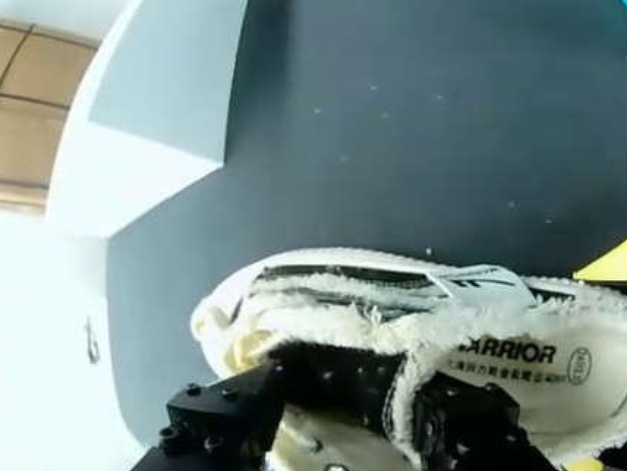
measured depth of the fleecy tongue at x=402, y=401 ... 3 inches
range the fleecy tongue at x=402, y=401 to point x=356, y=191 ... 5 inches
depth to point x=128, y=187 ... 12 inches
Euclidean distance point x=576, y=269 to point x=287, y=195 ... 8 inches
point x=314, y=439 distance from point x=497, y=198 ... 6 inches
extra camera distance point x=287, y=195 compared to point x=497, y=198 ... 3 inches
